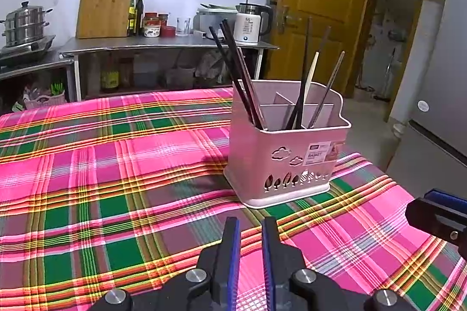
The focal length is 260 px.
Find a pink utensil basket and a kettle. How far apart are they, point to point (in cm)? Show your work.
Pink utensil basket: pixel (274, 167), depth ≈ 31.7 cm
Kettle: pixel (248, 30), depth ≈ 131.6 cm
Offset in the image plane ≈ 70.4 cm
Depth offset = 131.6 − 31.7 = 99.9 cm
Total distance = √(offset in the image plane² + depth offset²) = √(70.4² + 99.9²) = 122.2 cm
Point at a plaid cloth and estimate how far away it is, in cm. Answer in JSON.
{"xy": [75, 202], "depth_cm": 28.2}
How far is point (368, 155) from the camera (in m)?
2.104
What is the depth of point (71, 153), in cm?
35.8
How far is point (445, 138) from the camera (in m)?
0.934
